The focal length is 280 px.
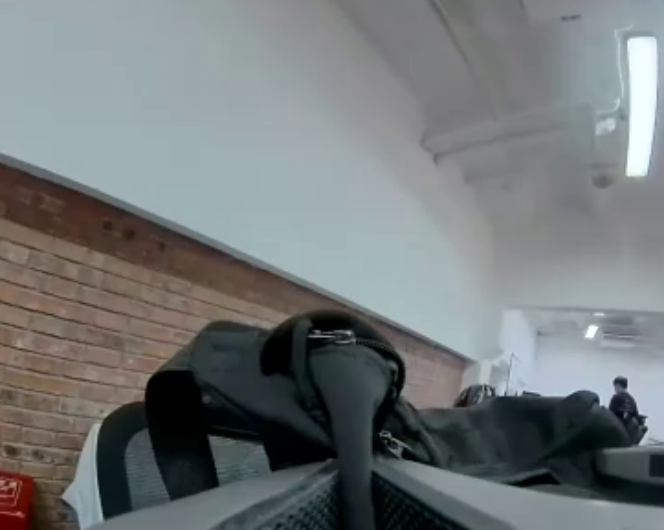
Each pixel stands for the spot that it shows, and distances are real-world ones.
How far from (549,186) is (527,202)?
12.71 inches

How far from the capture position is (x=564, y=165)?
1.953m

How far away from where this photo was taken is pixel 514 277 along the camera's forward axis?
2707 mm

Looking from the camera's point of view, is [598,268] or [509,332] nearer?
[598,268]

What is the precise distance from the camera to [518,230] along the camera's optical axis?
110.11 inches

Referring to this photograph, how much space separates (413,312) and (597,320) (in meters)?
4.839

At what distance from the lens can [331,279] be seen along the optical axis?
1.215m

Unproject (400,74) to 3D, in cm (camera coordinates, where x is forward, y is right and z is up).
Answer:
(175.3, 44.5, 132.9)

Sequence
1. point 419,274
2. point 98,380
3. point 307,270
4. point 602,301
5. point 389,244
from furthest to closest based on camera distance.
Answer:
1. point 602,301
2. point 419,274
3. point 389,244
4. point 307,270
5. point 98,380

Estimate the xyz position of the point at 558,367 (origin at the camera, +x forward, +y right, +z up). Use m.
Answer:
(4.121, 4.423, -1.800)

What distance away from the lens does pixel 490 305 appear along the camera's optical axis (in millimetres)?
2798

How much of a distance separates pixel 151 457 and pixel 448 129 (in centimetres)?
220.0

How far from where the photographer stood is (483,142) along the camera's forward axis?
1.729m

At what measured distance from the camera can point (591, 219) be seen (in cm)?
223.0

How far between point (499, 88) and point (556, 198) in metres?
1.392

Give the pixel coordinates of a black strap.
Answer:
(353, 411)

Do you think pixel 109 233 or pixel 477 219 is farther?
pixel 477 219

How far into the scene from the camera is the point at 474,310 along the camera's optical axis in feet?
8.124
